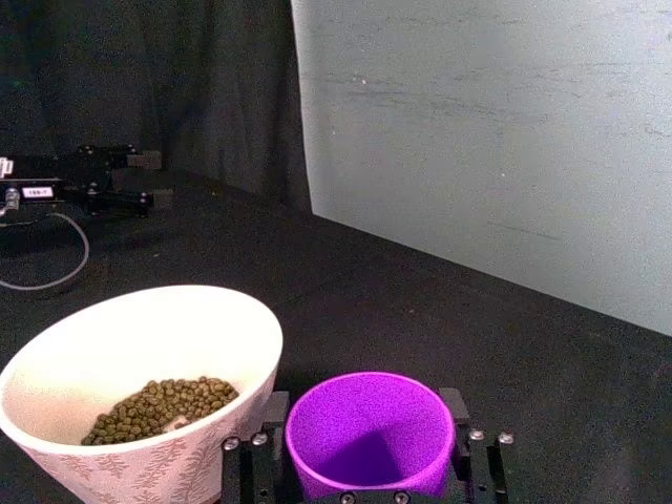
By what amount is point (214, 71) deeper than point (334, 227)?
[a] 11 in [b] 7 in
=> a
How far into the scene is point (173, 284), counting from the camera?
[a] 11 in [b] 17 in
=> b
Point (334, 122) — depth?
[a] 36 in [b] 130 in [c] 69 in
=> a
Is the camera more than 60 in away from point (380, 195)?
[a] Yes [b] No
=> b
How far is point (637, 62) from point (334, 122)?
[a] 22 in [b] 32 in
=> a
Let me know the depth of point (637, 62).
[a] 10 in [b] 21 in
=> b
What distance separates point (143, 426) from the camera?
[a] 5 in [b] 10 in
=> b
